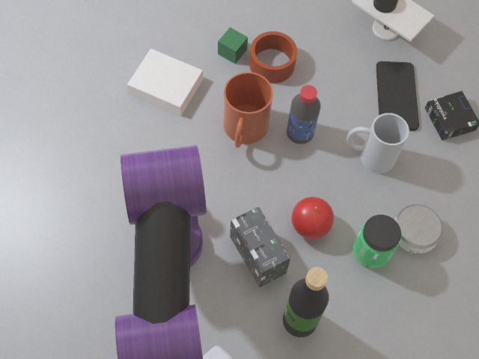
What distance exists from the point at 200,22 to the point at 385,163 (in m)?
0.495

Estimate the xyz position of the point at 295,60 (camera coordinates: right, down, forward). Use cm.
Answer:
(11.0, -23.5, 143.9)

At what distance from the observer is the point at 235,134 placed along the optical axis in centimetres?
137.9

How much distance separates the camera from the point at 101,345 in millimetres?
1223

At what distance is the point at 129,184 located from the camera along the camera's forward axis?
81.0 cm

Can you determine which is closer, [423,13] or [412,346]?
[412,346]

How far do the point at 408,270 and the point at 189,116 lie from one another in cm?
50.5

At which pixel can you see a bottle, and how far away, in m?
[306, 304], 1.099 m

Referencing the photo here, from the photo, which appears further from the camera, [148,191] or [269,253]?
[269,253]

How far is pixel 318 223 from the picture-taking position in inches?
49.81

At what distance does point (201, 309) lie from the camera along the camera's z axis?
125.7 centimetres

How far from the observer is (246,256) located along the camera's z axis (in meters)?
1.259

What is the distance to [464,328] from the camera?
125.6 cm

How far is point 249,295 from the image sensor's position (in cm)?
127.0

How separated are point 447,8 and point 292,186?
0.551 m

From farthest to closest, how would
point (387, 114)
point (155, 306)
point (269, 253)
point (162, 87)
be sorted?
point (162, 87)
point (387, 114)
point (269, 253)
point (155, 306)

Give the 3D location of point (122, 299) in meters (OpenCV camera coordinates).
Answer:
(-0.202, 0.207, 1.260)

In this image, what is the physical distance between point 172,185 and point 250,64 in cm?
70.1
